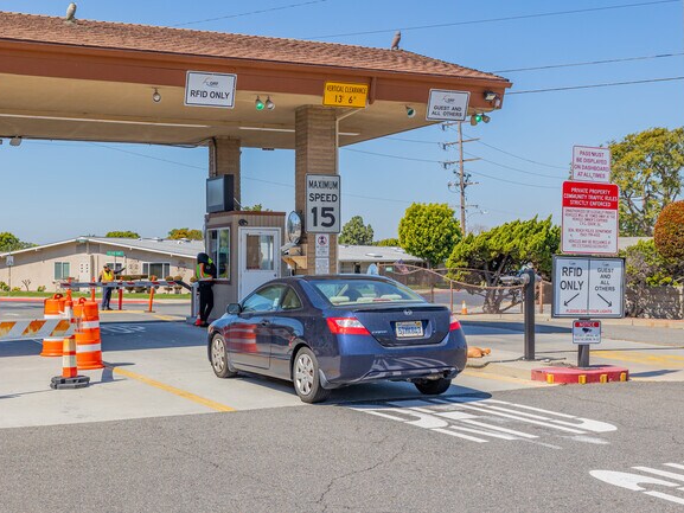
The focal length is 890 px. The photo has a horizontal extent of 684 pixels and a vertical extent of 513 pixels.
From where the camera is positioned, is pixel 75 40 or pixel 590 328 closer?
pixel 590 328

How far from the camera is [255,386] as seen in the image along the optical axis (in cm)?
1145

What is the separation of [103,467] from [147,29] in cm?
1310

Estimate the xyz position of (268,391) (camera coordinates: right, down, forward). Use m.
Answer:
(-0.91, 1.67, 11.03)

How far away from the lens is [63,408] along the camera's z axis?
9736 mm

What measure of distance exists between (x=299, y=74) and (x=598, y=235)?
6640 mm

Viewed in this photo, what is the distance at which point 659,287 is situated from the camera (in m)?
28.3

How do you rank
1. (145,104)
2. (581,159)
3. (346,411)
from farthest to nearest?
(145,104) > (581,159) > (346,411)

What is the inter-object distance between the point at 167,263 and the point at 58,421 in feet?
173

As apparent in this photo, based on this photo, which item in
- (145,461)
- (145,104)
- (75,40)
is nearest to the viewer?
(145,461)

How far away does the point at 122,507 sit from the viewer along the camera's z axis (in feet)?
19.1

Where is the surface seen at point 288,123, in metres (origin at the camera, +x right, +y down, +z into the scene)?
(-1.23, -3.06, 20.62)

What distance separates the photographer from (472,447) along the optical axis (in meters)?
7.70

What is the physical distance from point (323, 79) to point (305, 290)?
7236 mm

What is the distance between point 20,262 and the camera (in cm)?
6789

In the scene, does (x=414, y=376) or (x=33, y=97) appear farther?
(x=33, y=97)

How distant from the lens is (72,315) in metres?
12.4

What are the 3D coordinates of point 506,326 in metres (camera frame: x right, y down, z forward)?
(4.24, 1.80, 23.02)

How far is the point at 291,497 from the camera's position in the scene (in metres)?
6.09

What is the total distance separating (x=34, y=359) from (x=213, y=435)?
7.37 meters

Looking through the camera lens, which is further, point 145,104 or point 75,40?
point 145,104

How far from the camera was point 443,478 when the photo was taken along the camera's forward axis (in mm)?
6605

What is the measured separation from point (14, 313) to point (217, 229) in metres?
10.6
